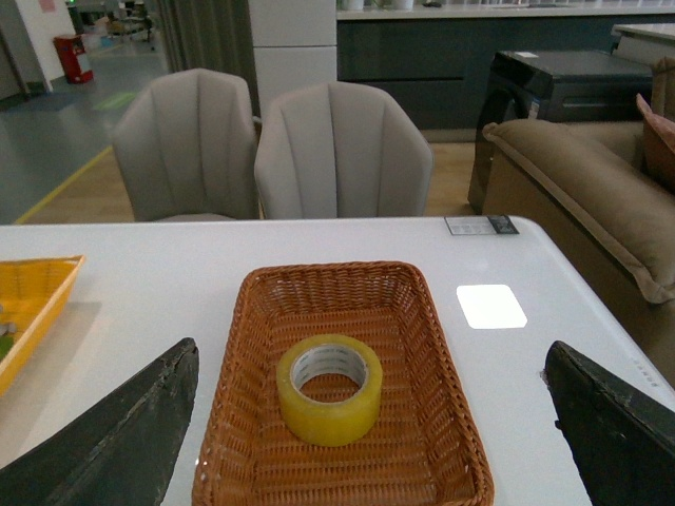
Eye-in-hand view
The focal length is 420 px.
Prompt: Estimate the distance that separates the basket located at (238,412) and the tape located at (328,387). In centimetres, please.
Response: 10.9 centimetres

Prompt: Which sits further from the lens, pixel (405,249) or the basket located at (238,412)?
Response: pixel (405,249)

Prompt: how far behind pixel (325,407), depth-wise, is the tape located at (328,387) (centimetres)?
Response: 8.3 centimetres

